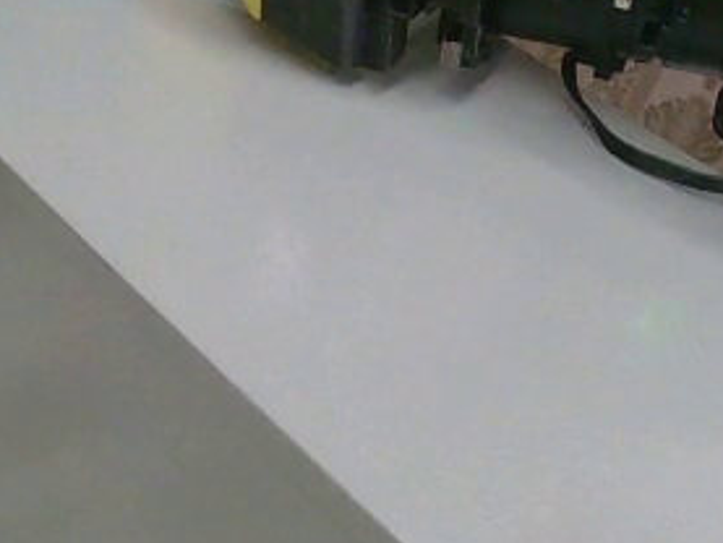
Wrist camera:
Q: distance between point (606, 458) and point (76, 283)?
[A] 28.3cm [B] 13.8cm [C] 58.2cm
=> [B]
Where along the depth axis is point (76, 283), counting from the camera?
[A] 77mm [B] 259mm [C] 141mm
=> [B]
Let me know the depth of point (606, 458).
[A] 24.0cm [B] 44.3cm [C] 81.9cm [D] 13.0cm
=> [A]
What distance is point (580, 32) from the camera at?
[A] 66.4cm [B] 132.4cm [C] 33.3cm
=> [C]
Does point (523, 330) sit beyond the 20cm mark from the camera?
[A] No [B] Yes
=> [B]
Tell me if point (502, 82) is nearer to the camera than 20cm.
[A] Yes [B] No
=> [B]
